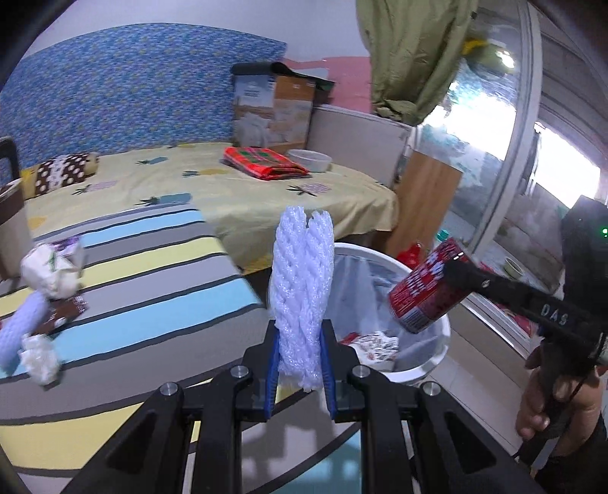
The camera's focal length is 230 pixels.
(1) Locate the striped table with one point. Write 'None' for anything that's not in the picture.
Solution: (152, 266)
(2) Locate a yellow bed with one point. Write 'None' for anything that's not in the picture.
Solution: (228, 190)
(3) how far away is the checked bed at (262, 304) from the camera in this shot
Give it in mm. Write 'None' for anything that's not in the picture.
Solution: None
